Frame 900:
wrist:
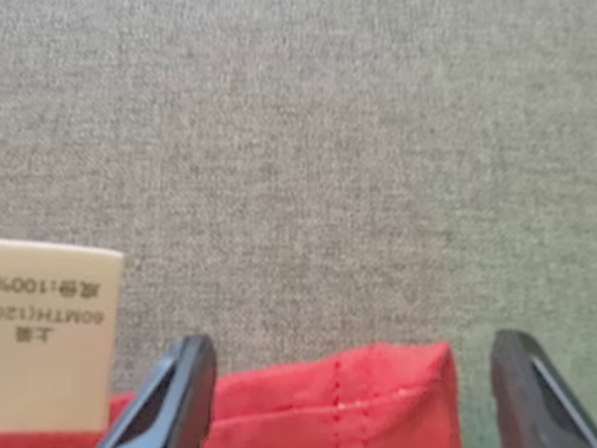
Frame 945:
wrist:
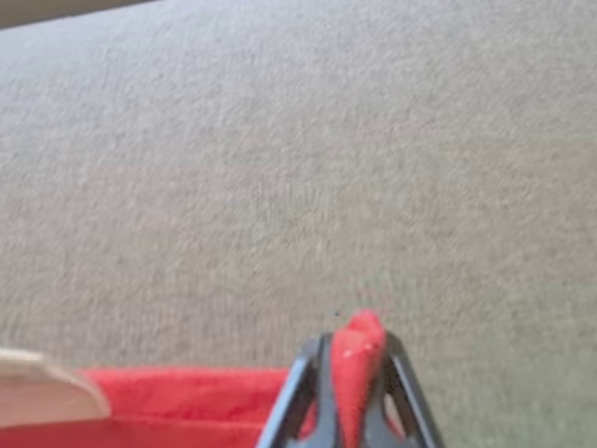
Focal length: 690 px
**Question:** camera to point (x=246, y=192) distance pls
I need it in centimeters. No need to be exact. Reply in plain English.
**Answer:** That's 20 centimetres.

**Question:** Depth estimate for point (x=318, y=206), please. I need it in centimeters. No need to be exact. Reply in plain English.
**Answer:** Point (x=318, y=206) sits about 19 centimetres away.

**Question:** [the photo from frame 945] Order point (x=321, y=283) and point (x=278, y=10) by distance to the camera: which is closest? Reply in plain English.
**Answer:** Point (x=321, y=283) is closer.

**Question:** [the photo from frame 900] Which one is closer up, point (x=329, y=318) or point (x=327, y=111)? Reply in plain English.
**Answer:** Point (x=329, y=318) is nearer the lens.

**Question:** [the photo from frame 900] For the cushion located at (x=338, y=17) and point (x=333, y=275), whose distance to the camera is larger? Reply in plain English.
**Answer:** the cushion located at (x=338, y=17)

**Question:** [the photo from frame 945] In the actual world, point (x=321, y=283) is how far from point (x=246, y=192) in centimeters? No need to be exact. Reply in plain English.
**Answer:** Straight line: 4 centimetres.

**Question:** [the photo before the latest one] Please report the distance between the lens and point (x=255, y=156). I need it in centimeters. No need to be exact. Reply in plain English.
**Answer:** 15 centimetres from the camera.

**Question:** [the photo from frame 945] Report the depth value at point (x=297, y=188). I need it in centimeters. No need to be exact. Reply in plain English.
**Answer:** The depth is 20 centimetres.

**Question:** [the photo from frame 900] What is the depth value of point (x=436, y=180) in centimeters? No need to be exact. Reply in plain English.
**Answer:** Looks like 14 centimetres.

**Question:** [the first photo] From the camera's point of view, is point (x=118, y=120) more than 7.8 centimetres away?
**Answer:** Yes.

